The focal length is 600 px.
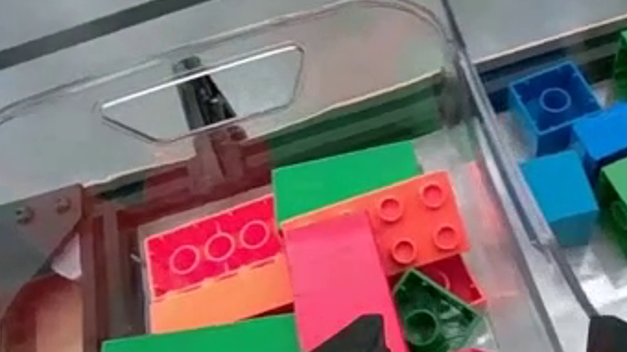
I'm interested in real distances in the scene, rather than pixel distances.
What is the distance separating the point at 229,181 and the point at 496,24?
157mm

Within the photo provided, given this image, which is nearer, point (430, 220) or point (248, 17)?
point (430, 220)

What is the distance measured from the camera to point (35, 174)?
32.7 centimetres

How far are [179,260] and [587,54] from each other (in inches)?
8.45

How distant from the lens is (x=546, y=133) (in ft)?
0.831

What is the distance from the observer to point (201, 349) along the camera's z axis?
0.678 feet

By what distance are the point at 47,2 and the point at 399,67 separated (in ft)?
6.328

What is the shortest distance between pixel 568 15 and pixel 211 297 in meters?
0.219

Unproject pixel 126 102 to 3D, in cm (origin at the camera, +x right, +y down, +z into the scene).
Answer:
(-6.4, -2.5, 22.6)

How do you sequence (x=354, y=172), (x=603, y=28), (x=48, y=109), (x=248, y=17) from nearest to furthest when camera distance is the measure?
(x=48, y=109) → (x=354, y=172) → (x=603, y=28) → (x=248, y=17)

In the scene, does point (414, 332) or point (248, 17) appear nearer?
point (414, 332)

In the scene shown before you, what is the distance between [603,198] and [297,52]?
13.6 centimetres

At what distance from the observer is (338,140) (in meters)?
0.291

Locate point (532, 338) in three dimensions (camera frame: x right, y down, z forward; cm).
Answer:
(9.1, 6.8, 23.4)

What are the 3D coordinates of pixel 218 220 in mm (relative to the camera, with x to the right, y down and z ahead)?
(-42, 21, 281)

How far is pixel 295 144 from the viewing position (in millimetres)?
294

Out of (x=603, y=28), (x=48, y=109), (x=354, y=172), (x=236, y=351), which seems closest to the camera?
(x=236, y=351)

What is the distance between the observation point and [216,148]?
11.78 inches

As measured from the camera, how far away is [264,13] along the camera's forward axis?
1.724m

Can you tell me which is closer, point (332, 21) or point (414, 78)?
point (332, 21)

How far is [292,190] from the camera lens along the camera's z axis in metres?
0.252

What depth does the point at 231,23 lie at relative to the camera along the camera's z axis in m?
1.736

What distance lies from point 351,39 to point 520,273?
4.73 inches
